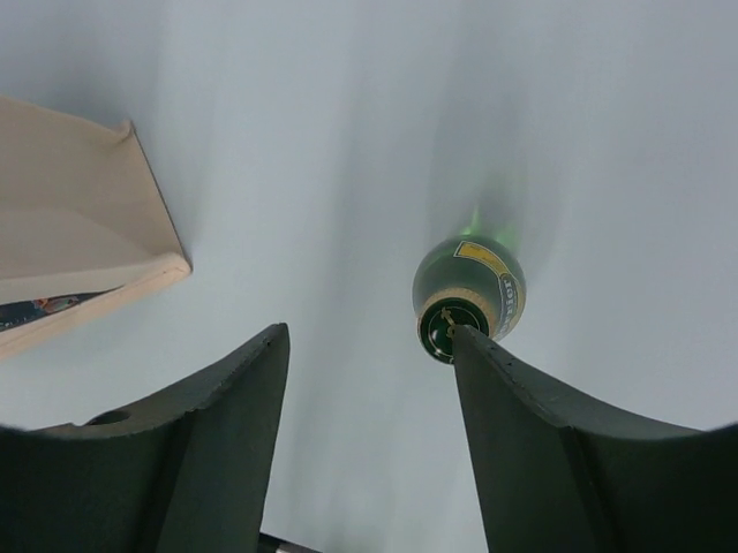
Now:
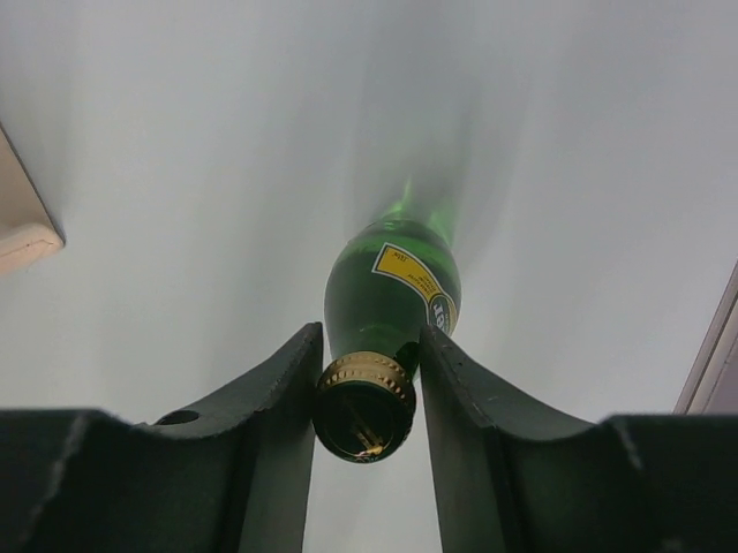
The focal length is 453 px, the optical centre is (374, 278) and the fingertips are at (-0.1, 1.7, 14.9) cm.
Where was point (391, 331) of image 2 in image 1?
[472, 285]
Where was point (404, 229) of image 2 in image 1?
[475, 235]
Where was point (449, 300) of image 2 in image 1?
[516, 283]
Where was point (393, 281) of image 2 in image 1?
[471, 262]
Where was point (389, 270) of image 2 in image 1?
[467, 254]
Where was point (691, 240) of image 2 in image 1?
out of view
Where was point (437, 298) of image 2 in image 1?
[507, 276]
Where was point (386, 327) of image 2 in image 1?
[468, 284]
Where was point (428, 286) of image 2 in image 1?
[499, 267]
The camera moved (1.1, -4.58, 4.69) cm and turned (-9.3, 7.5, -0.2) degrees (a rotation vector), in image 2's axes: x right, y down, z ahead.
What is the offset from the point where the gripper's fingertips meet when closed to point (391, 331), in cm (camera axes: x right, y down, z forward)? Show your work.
In image 1: (472, 285)
Lens distortion: small
Corrected for the turn = (472, 285) rotated by (9.3, -7.5, 0.2) degrees = (412, 212)
Shift in y = 212 - 331 = -119 px
Pixels from centre = 212 - 278 = -66 px
Depth = (focal length · move down - pixels from centre · move ahead) / shift = (453 · (-4.58) - (-66) · 4.69) / (-119) = (-2074.74 - (-309.54)) / (-119) = -1765.2 / (-119) = 14.8 cm
Right of the camera = (x - centre x) · depth / focal length = (391 - 374) · 14.8 / 453 = 0.6 cm
Down from the camera = (y - centre y) · depth / focal length = (331 - 278) · 14.8 / 453 = 1.7 cm
From the fingertips = (right, down, depth) - fingertips = (0.6, 1.7, 14.8) - (-0.1, 1.7, 14.9) = (0.7, 0.0, -0.1) cm
Between the fingers? yes
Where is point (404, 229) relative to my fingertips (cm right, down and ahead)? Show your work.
In image 1: (475, 235)
Lens distortion: small
Corrected for the turn = (475, 235) rotated by (9.3, -7.5, 0.2) degrees = (416, 161)
Shift in y = 161 - 229 = -68 px
Pixels from centre = 161 - 278 = -117 px
Depth = (focal length · move down - pixels from centre · move ahead) / shift = (453 · (-4.58) - (-117) · 4.69) / (-68) = (-2074.74 - (-548.73)) / (-68) = -1526.01 / (-68) = 22.4 cm
Right of the camera = (x - centre x) · depth / focal length = (404 - 374) · 22.4 / 453 = 1.5 cm
Down from the camera = (y - centre y) · depth / focal length = (229 - 278) · 22.4 / 453 = -2.4 cm
From the fingertips = (right, down, depth) - fingertips = (1.5, -2.4, 22.4) - (-0.1, 1.7, 14.9) = (1.6, -4.1, 7.5) cm
Between the fingers? no
